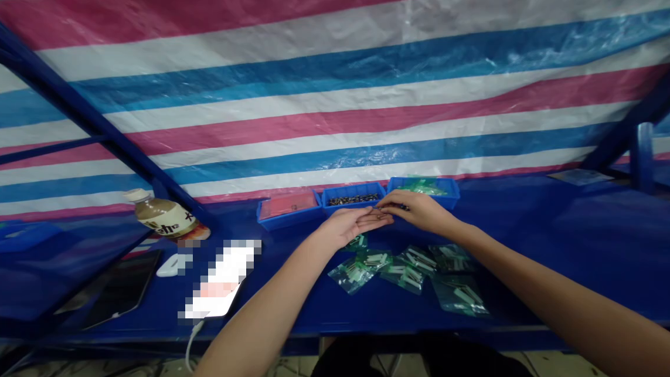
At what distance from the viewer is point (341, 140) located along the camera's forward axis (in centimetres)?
51.9

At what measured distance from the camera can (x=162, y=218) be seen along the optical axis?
1.188ft

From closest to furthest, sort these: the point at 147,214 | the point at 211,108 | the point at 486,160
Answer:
the point at 147,214 < the point at 211,108 < the point at 486,160

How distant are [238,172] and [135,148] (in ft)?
0.758

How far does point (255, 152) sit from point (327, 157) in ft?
0.656

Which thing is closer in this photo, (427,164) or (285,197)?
(285,197)

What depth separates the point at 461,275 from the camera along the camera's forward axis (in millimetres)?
270

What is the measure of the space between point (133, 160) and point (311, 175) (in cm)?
44.3

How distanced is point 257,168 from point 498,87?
0.619m

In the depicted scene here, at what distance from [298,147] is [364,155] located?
193 millimetres

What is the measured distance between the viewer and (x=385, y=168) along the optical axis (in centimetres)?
54.4

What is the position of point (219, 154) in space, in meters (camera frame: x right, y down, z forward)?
(-0.310, -0.119, 0.507)

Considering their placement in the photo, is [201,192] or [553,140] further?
[201,192]

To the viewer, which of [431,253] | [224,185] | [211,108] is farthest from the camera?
[224,185]

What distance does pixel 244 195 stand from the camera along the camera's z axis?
0.578 m

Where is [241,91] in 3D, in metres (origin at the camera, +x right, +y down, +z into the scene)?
(-0.207, -0.282, 0.421)

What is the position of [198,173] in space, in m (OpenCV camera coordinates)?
(-0.393, -0.058, 0.542)

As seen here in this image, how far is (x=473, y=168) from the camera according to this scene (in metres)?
0.505

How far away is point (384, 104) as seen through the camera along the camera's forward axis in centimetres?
41.5

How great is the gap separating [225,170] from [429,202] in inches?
21.43

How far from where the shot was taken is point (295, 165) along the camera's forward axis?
565mm

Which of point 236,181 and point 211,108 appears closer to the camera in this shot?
point 211,108

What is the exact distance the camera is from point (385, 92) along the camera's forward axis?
0.395 metres
